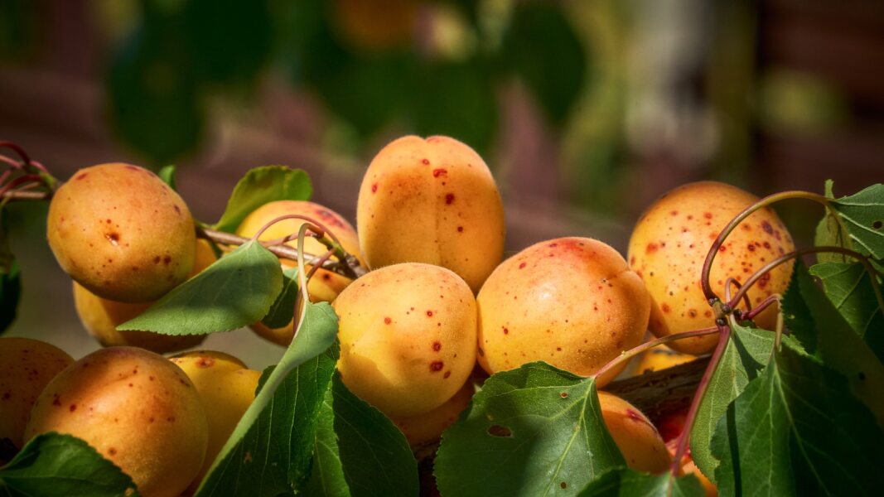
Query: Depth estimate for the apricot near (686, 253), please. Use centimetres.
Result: Somewhere near 40.2 centimetres.
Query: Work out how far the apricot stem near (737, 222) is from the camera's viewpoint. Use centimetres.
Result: Estimated at 36.4 centimetres.
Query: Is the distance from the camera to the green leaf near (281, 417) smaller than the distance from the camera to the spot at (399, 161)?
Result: Yes
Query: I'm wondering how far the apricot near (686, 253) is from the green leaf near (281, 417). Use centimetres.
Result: They're about 13.0 centimetres apart.
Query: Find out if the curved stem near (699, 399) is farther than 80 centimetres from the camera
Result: No
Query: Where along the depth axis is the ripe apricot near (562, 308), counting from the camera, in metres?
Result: I'd say 0.381 metres.
